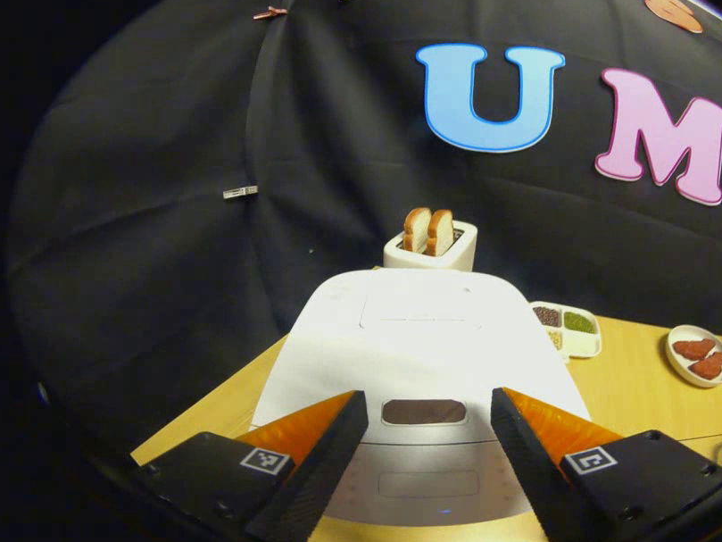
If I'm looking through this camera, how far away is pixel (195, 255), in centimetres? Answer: Depth: 69.7 cm.
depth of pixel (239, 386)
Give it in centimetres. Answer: Somewhere near 39.7 cm.
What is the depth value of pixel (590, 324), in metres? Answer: Around 0.433 m.
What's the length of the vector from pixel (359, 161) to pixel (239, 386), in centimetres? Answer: I'd say 59.3 cm.
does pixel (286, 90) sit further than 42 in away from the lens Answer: No
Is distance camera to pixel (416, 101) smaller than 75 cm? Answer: Yes
